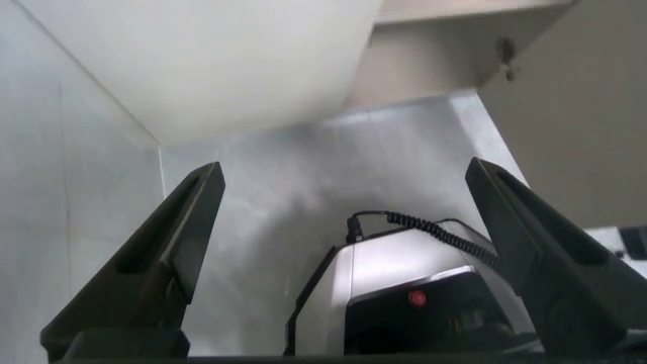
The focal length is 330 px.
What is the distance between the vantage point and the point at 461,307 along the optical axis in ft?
1.88

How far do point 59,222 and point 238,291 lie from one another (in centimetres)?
42.2

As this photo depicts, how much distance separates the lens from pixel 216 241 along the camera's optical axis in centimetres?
76.3

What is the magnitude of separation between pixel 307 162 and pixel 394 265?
0.38 m

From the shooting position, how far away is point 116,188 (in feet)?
1.78

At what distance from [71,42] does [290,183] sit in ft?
1.78

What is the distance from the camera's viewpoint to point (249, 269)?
2.490 feet

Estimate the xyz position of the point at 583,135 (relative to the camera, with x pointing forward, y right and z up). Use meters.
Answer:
(0.624, 0.504, 0.099)

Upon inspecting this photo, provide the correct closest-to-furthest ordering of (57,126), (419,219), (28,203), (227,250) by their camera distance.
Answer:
(28,203)
(57,126)
(419,219)
(227,250)

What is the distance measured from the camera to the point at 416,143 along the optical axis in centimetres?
91.8

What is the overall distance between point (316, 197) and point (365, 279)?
1.022 ft

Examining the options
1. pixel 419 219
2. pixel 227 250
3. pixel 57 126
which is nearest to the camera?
pixel 57 126

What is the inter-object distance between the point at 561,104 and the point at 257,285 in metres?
0.74

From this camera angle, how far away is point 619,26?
0.51 m

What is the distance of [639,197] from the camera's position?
0.57 meters

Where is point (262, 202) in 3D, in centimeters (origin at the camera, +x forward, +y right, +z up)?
(81.0, -14.6, -3.8)

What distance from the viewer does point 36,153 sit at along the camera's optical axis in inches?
14.43

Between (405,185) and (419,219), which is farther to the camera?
(405,185)

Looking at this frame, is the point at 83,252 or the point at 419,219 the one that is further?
the point at 419,219

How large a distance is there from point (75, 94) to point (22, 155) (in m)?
0.12

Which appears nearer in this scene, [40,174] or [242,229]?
[40,174]

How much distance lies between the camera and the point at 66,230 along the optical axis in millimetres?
399

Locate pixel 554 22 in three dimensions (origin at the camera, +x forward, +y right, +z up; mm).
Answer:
(601, 432, 306)
